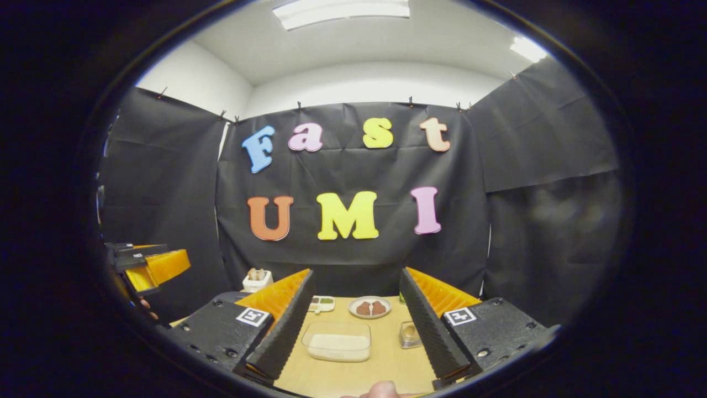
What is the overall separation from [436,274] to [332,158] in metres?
1.02

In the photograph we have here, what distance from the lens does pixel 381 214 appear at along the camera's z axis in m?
1.00

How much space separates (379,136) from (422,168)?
0.36 metres

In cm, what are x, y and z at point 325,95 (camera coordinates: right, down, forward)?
(-28.1, -120.0, 143.4)

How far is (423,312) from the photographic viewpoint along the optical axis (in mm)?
79

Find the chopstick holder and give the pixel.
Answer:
(409,335)

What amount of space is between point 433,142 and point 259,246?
4.481ft

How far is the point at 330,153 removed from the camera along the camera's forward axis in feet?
3.47

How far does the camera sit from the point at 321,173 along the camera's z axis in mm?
1041

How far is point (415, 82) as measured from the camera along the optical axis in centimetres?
140.3

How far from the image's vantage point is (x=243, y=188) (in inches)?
39.36

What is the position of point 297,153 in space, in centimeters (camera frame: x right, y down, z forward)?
(-35.9, -35.3, 105.7)

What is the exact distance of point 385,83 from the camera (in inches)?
56.00

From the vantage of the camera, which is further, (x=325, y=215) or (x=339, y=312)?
(x=325, y=215)

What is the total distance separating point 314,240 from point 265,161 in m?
0.66

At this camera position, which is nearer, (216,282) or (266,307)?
(266,307)

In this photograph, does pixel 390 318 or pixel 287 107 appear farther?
pixel 287 107

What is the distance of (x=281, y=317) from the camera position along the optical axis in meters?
0.07
